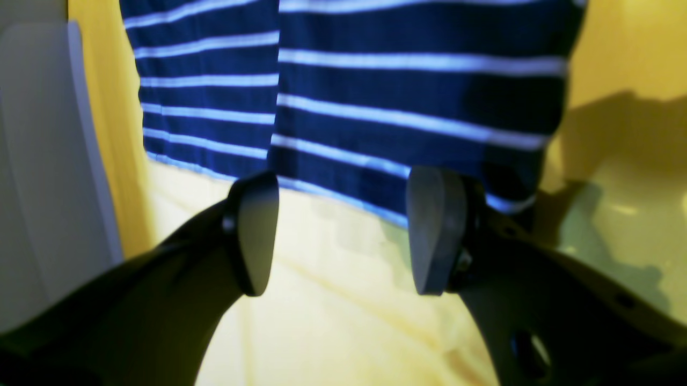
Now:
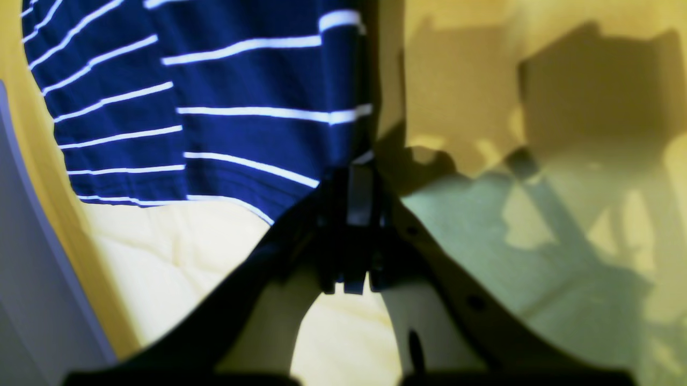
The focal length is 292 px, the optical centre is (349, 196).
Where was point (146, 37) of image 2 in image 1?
[267, 32]
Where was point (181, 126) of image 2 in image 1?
[274, 116]
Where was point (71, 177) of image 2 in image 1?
[144, 133]
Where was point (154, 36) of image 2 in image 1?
[276, 34]
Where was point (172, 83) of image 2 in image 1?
[277, 76]
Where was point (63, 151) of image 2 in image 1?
[144, 110]
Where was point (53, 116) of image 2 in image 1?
[142, 76]
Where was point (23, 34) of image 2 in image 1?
out of view
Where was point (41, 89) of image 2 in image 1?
[133, 48]
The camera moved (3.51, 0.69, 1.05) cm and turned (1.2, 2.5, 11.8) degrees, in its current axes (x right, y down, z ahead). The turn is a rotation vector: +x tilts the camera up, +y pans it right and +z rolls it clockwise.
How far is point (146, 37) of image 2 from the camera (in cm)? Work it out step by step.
Same point in image 1: (267, 32)
Lens distortion: small
With the camera's turn undone = (267, 32) rotated by (-1.2, -2.5, -11.8) degrees = (223, 59)
Shift in x = 223 - 146 = 77 px
Pixels from centre = 223 - 349 = -126 px
Depth = (focal length * move right - pixels from centre * move ahead) / shift = (292 * 3.51 - (-126) * 1.05) / 77 = (1024.92 - (-132.3)) / 77 = 1157.22 / 77 = 15.0 cm
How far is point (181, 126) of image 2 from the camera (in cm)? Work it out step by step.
Same point in image 1: (274, 116)
Lens distortion: small
With the camera's turn undone = (274, 116) rotated by (-1.2, -2.5, -11.8) degrees = (246, 140)
Shift in x = 246 - 181 = 65 px
Pixels from centre = 246 - 349 = -103 px
Depth = (focal length * move right - pixels from centre * move ahead) / shift = (292 * 3.51 - (-103) * 1.05) / 65 = (1024.92 - (-108.15)) / 65 = 1133.07 / 65 = 17.4 cm
